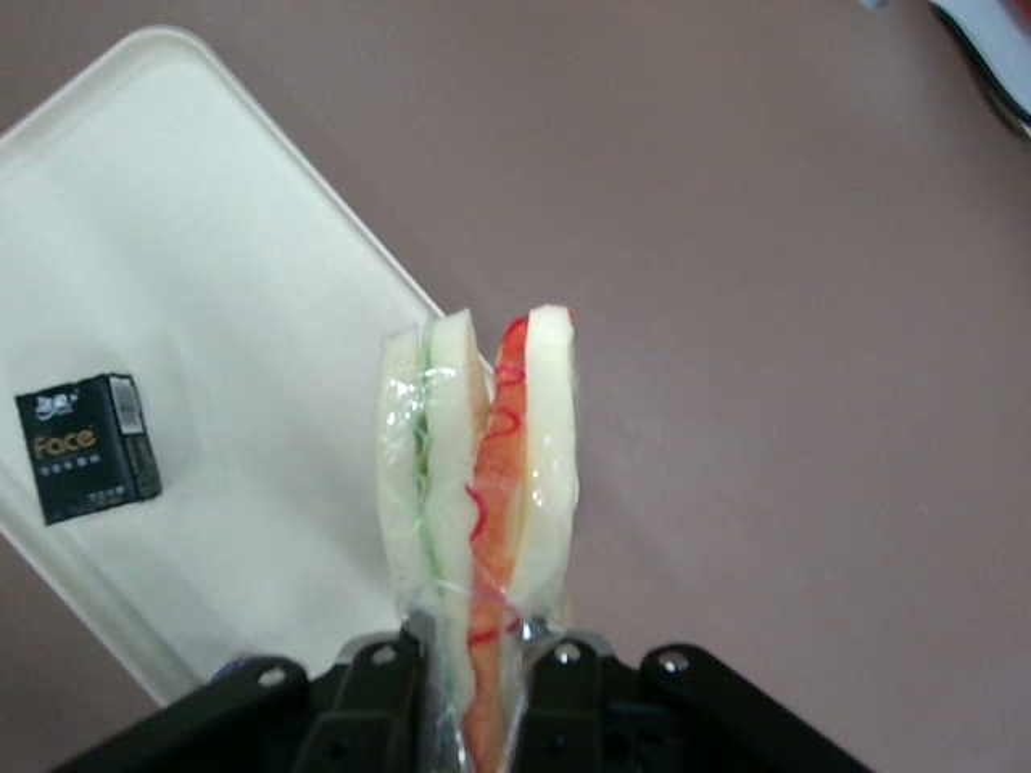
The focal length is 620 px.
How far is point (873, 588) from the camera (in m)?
0.39
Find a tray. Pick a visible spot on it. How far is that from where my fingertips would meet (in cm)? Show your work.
Where the fingertips would meet: pixel (483, 600), depth: about 15.5 cm
Tray: pixel (184, 256), depth: about 36.7 cm
Ahead = object depth - fingertip depth = 36.7 - 15.5 = 21.2 cm
Right of the fingertips: about -19.2 cm
Down from the fingertips: about -13.1 cm
Total distance = sqrt(ahead^2 + right^2 + down^2) = sqrt(21.2^2 + (-19.2)^2 + (-13.1)^2) = 31.5 cm
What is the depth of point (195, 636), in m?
0.36
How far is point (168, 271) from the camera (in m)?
0.37
